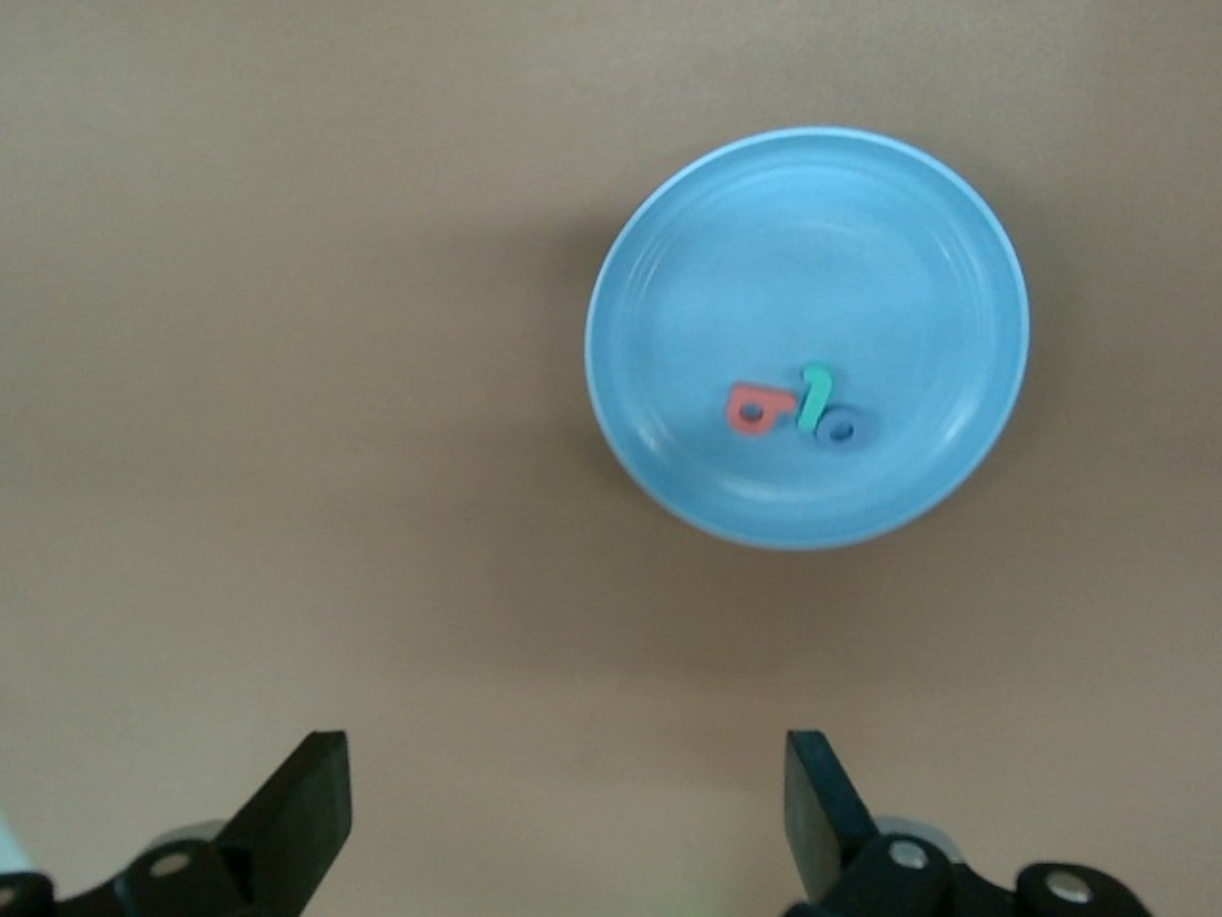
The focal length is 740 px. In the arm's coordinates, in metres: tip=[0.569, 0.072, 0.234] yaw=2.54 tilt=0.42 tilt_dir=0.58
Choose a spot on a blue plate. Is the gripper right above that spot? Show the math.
Blue plate: at (808, 325)
Where the gripper would land: (671, 380)
Offset right in the picture ≈ 0.064 m
Offset up in the picture ≈ 0.028 m
Picture right, in the arm's axes = (cos(yaw), sin(yaw)) = (cos(2.54), sin(2.54)) = (-0.824, 0.566)
Picture up, in the arm's axes = (-sin(yaw), cos(yaw)) = (-0.566, -0.824)
Move = offset right × picture right + offset up × picture up = 0.064 × (-0.824, 0.566) + 0.028 × (-0.566, -0.824) = (-0.069, 0.013) m
New position = tip + move = (0.569, 0.072) + (-0.069, 0.013) = (0.500, 0.085) m
Distance to move = √((-0.069)² + 0.013²) = 0.070 m
Lined up (within 0.02 m)? 0.070 ≥ 0.02, so no
